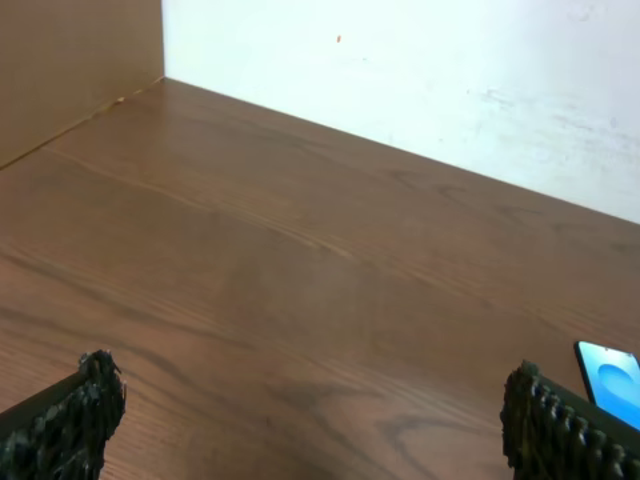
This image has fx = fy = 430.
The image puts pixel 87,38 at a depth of 66.8 cm.
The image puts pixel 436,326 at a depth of 53.1 cm.
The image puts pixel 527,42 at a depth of 67.8 cm.
